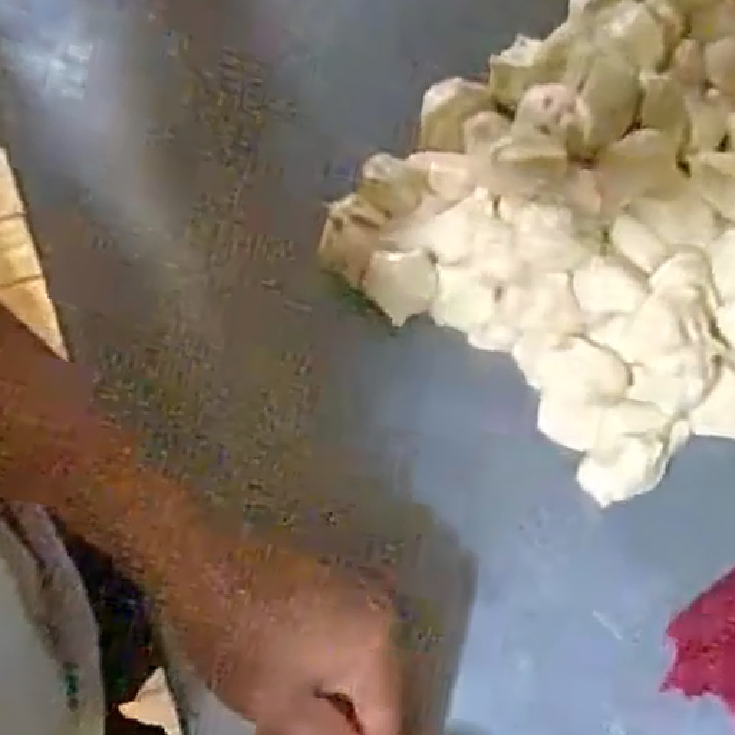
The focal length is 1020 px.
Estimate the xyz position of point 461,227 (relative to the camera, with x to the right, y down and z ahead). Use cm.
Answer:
(5.2, -7.6, 55.0)

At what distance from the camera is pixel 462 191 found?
1.881ft

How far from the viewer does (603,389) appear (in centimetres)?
53.4

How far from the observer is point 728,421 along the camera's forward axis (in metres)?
0.528

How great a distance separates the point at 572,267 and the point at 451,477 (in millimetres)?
149

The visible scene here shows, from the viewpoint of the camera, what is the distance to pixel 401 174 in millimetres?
579

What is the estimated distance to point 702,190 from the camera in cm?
52.1

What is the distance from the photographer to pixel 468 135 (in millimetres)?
573

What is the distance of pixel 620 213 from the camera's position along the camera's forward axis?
1.761ft

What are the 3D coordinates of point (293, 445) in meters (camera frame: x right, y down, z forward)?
(-0.033, 0.037, 0.492)

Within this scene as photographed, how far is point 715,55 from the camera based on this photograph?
1.878 ft

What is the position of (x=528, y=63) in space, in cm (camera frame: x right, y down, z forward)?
(9.5, -17.7, 59.1)

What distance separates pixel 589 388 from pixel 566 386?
0.013m

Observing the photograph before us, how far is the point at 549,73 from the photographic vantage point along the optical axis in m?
0.564

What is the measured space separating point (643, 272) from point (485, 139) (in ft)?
0.385
